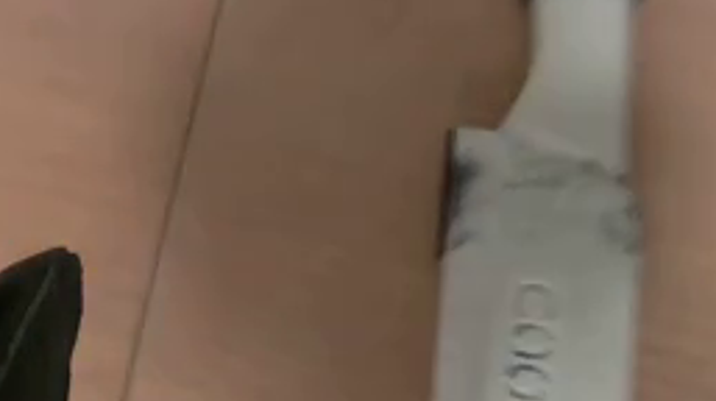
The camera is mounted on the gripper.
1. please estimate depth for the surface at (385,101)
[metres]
Approximately 0.234 metres
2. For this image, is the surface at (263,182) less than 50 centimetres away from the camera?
Yes
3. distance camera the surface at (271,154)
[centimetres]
Approximately 23.0 centimetres
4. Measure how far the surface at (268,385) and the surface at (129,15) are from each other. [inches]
Approximately 4.1 inches
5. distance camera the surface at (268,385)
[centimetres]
Approximately 21.1 centimetres
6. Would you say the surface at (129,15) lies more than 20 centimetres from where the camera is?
Yes
